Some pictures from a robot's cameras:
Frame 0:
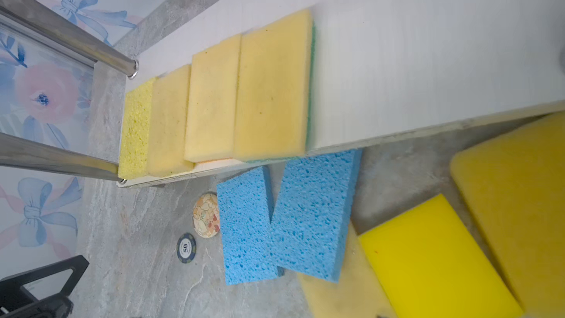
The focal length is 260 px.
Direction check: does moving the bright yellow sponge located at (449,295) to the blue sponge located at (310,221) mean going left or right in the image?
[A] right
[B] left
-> [B] left
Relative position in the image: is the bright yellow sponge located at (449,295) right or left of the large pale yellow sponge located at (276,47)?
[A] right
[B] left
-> [A] right
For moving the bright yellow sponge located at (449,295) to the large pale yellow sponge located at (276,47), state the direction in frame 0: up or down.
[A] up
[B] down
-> [A] up
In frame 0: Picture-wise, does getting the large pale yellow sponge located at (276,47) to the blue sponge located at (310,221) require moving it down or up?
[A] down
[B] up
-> [A] down
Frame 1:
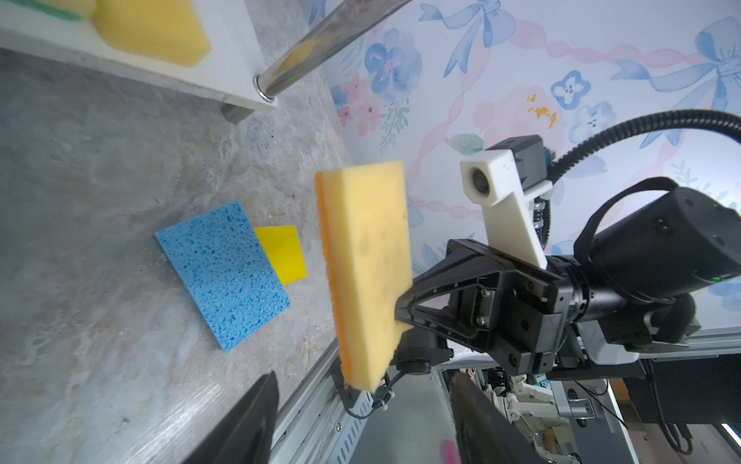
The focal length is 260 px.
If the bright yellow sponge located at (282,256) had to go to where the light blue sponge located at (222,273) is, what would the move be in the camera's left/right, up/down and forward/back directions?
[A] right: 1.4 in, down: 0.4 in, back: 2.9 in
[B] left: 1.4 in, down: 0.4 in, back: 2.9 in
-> [B] left: 1.4 in, down: 0.4 in, back: 2.9 in
